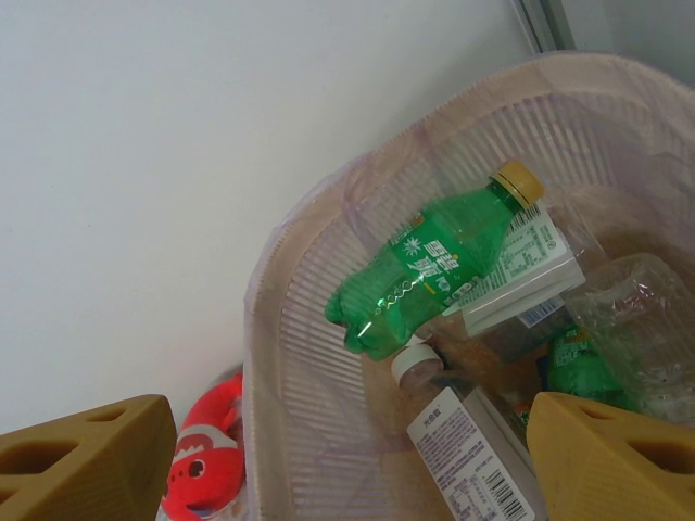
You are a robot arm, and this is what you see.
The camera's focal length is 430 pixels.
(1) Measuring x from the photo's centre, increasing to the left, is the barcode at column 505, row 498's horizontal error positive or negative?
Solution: negative
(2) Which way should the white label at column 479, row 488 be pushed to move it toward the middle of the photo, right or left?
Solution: left
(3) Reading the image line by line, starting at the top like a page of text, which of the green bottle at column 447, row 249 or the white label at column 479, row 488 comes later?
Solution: the white label
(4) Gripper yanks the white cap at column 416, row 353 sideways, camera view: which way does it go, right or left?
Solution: left
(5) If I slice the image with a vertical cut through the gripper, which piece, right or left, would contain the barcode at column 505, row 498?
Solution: right
